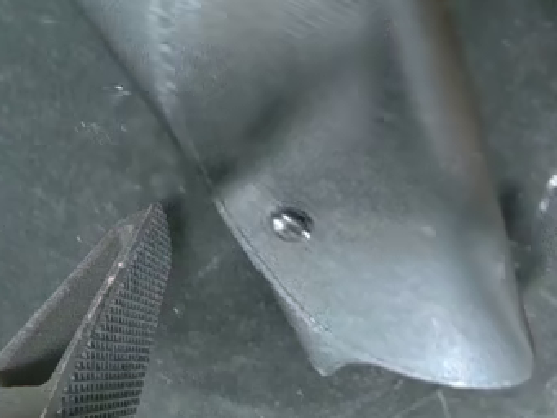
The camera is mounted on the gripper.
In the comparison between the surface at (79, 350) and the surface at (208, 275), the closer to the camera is the surface at (79, 350).
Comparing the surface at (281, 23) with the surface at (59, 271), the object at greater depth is the surface at (59, 271).
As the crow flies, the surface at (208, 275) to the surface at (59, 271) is 4.2 cm.
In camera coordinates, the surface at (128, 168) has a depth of 14.3 cm.
